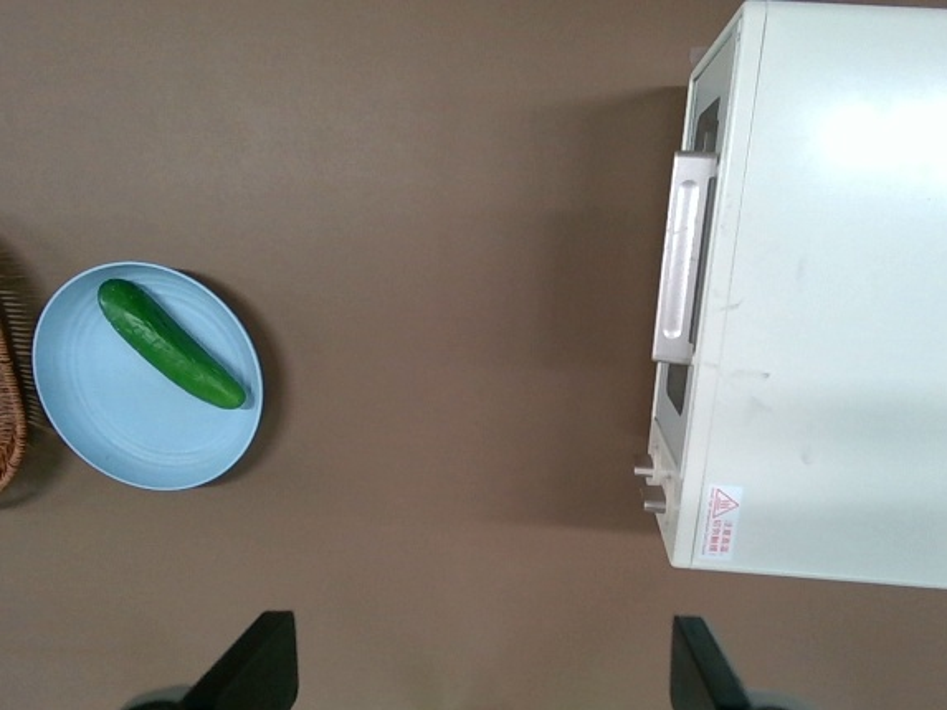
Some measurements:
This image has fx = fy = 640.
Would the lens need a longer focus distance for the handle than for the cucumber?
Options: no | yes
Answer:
no
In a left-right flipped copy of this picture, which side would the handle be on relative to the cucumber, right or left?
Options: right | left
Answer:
left
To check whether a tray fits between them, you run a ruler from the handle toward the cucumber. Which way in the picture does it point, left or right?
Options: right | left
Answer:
left
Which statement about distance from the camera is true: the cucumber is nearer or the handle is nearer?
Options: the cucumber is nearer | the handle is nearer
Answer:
the handle is nearer
